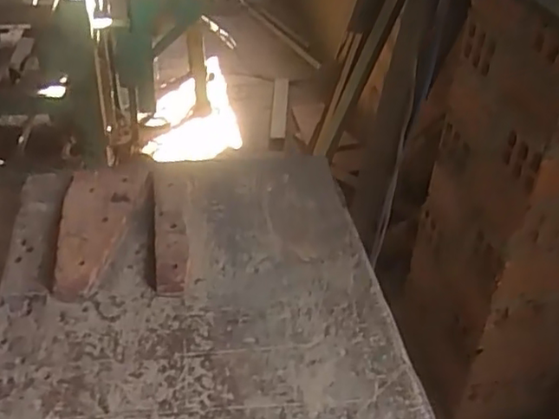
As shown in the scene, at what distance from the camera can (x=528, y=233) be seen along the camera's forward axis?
1.10 metres

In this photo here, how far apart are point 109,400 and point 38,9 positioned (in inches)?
51.25

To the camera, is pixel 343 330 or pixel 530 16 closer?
pixel 343 330

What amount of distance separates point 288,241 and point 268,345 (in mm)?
180

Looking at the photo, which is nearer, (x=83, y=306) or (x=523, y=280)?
(x=83, y=306)

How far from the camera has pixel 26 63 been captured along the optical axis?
2.11 m

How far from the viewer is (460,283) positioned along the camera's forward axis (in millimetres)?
1340

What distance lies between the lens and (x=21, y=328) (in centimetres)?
72.5

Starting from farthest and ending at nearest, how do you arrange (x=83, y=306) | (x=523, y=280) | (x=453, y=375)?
(x=453, y=375), (x=523, y=280), (x=83, y=306)

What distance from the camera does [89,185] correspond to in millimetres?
903

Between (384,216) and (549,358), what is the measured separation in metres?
0.44

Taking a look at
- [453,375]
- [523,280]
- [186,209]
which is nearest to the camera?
[186,209]

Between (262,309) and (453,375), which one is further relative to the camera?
(453,375)

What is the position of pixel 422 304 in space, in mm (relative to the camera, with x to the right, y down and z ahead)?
(349, 231, 1531)

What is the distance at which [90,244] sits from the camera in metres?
0.81

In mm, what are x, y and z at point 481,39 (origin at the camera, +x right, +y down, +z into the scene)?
(370, -312, 1150)

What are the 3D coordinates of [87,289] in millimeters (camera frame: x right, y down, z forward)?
(-237, 99, 769)

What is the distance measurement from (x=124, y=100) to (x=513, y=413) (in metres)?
1.66

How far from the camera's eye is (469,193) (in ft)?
4.11

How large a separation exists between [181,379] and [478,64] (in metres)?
0.82

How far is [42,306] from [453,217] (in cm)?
89.0

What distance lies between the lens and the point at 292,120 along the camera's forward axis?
237.7 centimetres

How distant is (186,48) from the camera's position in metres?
2.63
